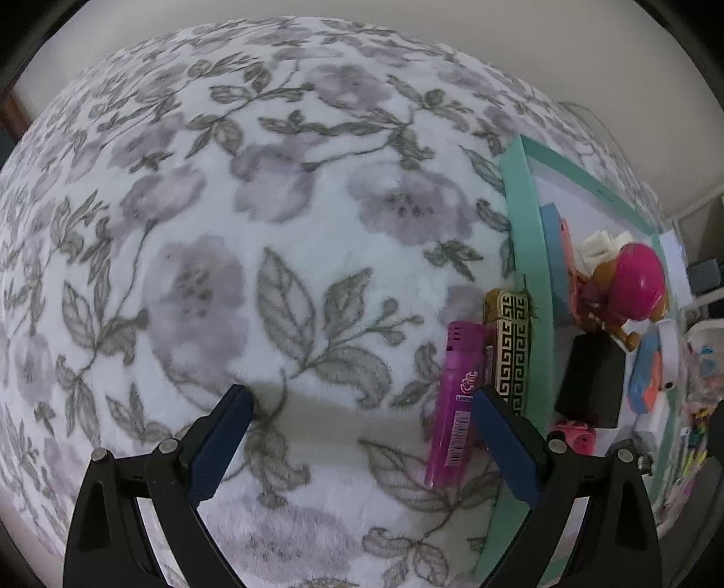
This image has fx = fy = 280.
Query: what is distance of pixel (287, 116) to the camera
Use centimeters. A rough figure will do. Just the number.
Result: 15
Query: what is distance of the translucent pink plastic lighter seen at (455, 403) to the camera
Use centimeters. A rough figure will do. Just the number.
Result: 11
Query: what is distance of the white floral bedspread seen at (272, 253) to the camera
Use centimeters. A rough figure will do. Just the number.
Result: 13
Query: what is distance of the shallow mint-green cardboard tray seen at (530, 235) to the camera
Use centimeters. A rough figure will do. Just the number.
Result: 13
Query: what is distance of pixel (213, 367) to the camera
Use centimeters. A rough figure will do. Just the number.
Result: 11
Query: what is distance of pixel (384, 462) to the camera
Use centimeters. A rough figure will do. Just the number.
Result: 11
